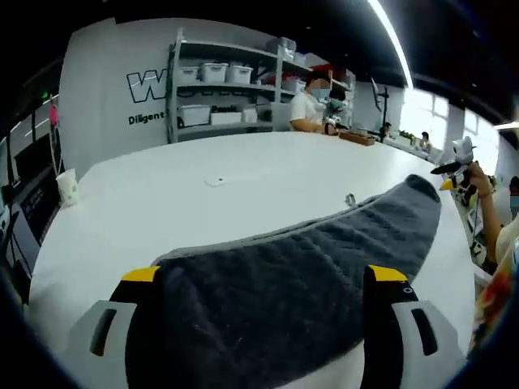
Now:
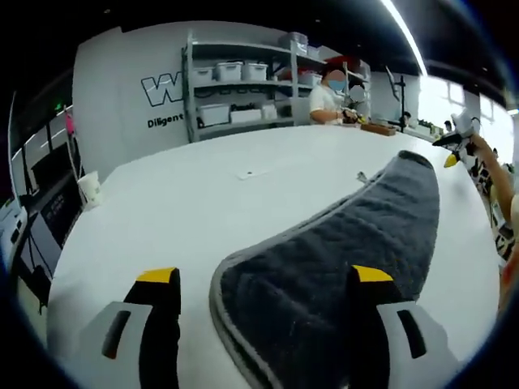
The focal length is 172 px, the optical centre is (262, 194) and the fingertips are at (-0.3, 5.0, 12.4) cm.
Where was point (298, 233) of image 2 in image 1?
[278, 238]
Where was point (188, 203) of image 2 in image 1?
[162, 209]
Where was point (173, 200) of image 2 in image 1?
[147, 206]
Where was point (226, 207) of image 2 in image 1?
[199, 215]
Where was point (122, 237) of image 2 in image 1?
[97, 240]
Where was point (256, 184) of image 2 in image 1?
[230, 193]
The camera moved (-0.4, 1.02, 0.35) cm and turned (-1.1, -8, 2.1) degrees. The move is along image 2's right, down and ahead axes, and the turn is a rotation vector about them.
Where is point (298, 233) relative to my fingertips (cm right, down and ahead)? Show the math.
Match in image 1: (278, 238)
Lens distortion: small
Corrected for the turn = (278, 238) rotated by (1.1, 8, -2.1) degrees = (304, 234)
Disparity in x = 304 - 298 = 6 px, too small to triangulate
Depth by eye ≈ 20.3 cm
Right of the camera ≈ 4.4 cm
Down from the camera ≈ 4.8 cm
From the fingertips = (right, down, depth) - fingertips = (4.4, 4.8, 20.3) - (-0.3, 5.0, 12.4) = (4.7, -0.2, 7.9) cm
Is that point where the fingertips would close? no
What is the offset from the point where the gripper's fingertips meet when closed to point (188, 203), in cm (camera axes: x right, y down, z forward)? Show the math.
Match in image 1: (162, 209)
Lens distortion: too large to triangulate
Depth by eye ≈ 29.5 cm
Right of the camera ≈ -13.6 cm
Down from the camera ≈ 1.6 cm
From the fingertips = (right, down, depth) - fingertips = (-13.6, 1.6, 29.5) - (-0.3, 5.0, 12.4) = (-13.3, -3.4, 17.1) cm
Is that point where the fingertips would close? no
